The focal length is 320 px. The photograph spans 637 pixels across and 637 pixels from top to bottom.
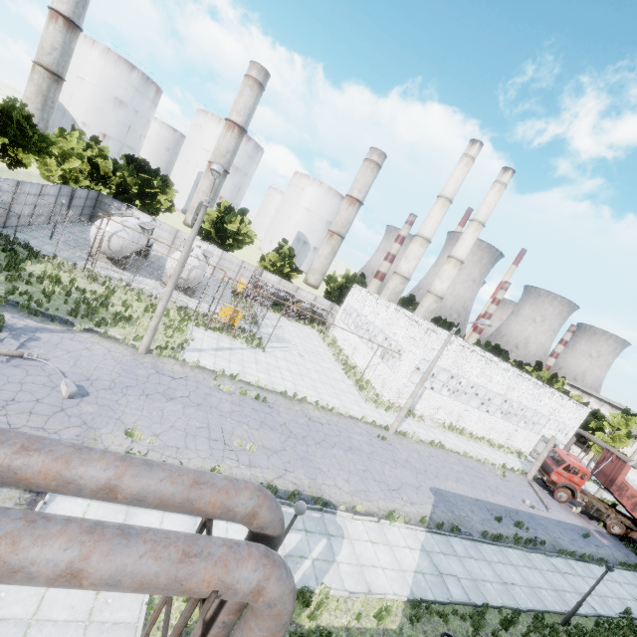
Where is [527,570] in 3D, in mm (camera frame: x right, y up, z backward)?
(10475, -12675, -16000)

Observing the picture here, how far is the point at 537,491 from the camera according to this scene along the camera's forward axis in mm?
26609

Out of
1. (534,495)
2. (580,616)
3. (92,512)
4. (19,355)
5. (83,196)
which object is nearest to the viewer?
(92,512)

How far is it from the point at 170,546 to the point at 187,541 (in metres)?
0.19

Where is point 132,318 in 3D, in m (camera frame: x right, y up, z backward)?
(-11.72, 0.03, -20.11)

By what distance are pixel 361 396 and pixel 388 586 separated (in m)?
16.9

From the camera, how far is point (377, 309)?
120 ft

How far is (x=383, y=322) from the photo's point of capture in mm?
34375

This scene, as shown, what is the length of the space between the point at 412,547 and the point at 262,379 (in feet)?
40.6

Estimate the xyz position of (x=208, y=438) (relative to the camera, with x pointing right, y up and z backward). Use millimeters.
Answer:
(-4699, -5125, -13609)

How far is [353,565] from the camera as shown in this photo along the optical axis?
11.2 m

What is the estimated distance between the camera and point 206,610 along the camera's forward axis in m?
3.59

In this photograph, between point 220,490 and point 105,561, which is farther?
point 220,490

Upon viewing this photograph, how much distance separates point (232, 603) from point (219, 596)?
2160mm

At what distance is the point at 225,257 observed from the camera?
42.8 meters

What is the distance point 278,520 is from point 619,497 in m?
34.8

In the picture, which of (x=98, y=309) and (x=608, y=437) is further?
(x=608, y=437)

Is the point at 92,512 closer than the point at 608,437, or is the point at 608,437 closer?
the point at 92,512

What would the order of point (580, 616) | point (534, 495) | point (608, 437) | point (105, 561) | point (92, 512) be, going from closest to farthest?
point (105, 561) → point (92, 512) → point (580, 616) → point (534, 495) → point (608, 437)

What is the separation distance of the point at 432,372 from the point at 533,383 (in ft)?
39.1

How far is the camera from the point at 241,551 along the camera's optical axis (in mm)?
3852

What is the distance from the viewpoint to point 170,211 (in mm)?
42062

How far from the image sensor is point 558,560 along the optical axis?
18.4 meters
